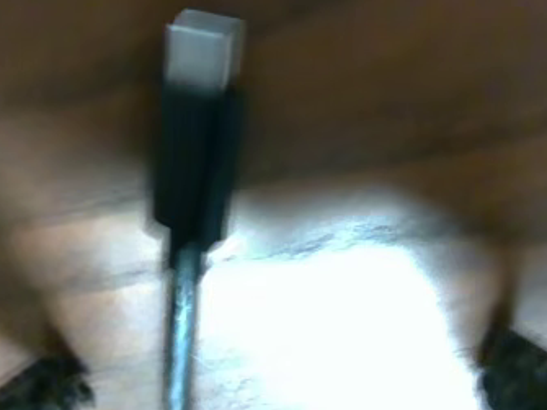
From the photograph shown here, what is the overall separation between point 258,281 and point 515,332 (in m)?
0.044

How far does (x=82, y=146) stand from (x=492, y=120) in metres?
0.058

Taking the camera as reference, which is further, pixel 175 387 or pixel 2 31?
pixel 175 387

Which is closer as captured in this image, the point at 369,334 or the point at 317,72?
the point at 317,72

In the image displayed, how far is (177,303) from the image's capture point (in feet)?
0.297

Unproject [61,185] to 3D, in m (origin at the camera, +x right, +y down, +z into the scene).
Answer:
(-0.032, -0.003, 0.078)

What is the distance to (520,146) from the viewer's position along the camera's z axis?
7.7 cm

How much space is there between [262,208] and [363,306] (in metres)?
0.026

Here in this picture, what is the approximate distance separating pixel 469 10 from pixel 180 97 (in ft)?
0.127

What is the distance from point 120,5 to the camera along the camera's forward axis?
66mm

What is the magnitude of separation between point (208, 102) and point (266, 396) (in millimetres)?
61

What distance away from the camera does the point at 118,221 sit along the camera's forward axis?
0.082 metres

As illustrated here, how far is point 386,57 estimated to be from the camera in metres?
0.070

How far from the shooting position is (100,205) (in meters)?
0.080

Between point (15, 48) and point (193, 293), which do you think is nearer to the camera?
point (15, 48)

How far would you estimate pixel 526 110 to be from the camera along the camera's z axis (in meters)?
0.074

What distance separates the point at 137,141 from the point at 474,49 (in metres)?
0.047

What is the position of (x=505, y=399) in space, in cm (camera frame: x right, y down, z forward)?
(3.9, 3.2, 8.9)

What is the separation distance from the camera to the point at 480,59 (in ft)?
0.230

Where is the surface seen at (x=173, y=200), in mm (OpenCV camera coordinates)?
(-15, -1, 79)

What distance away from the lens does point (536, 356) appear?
0.267 feet
